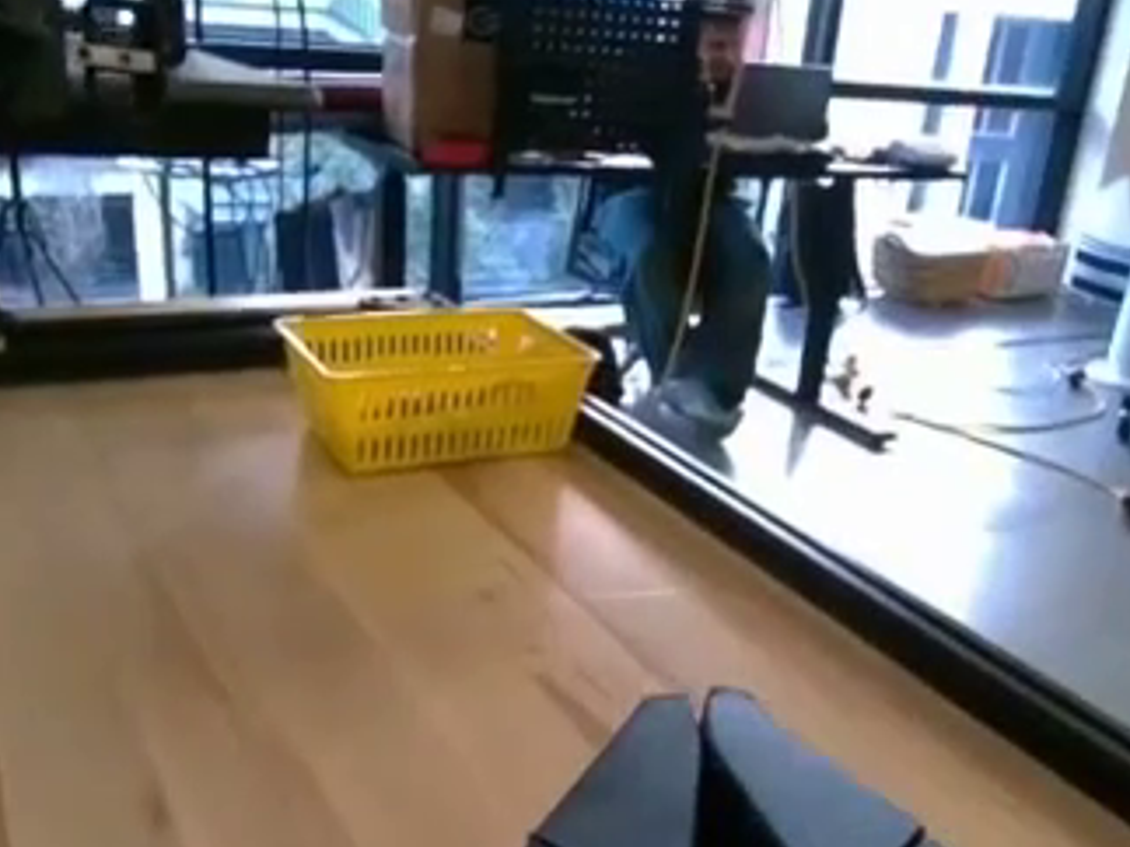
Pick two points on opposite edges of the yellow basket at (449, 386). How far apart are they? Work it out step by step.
Real size ~ 15.0 cm
Edge pixels: (303, 397), (585, 381)
Apparent size = sqrt((585 - 303)**2 + (397 - 381)**2) = 282 px
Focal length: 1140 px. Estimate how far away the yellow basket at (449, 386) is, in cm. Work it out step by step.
Depth = focal length * real size / apparent size = 1140 * 15.0 / 282 = 60.6 cm
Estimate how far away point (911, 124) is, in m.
4.770
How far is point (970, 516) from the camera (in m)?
2.877
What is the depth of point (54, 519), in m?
0.509
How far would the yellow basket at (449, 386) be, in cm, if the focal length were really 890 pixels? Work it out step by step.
Depth = focal length * real size / apparent size = 890 * 15.0 / 282 = 47.3 cm
